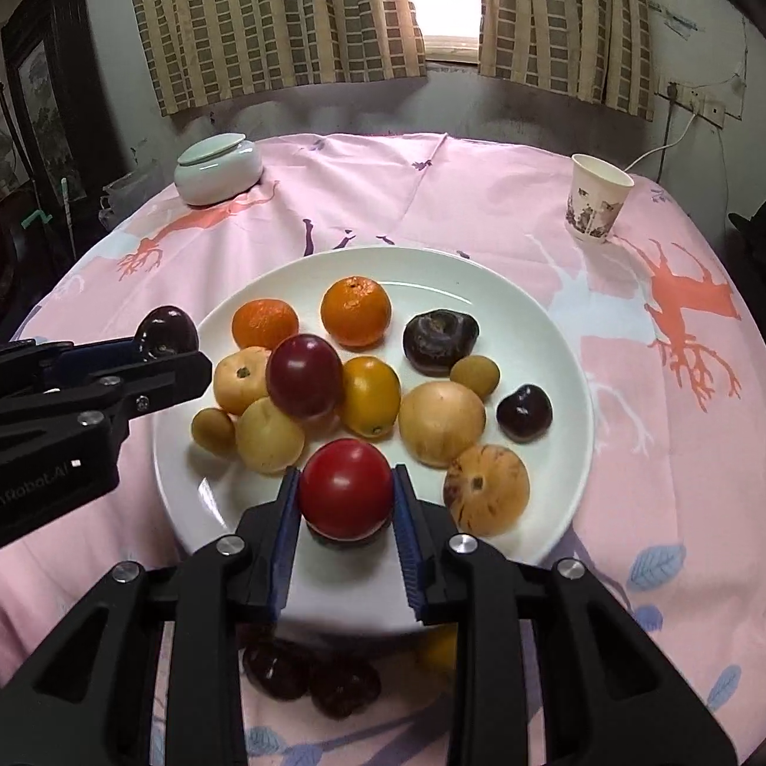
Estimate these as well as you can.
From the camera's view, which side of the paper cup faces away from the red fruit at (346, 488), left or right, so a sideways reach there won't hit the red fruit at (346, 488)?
Right.

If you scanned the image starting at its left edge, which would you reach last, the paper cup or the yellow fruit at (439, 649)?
The paper cup.

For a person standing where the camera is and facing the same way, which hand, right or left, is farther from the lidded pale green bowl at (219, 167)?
Right.

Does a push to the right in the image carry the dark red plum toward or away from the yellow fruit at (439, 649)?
Toward.

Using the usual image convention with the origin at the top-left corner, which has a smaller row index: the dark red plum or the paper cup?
The paper cup.

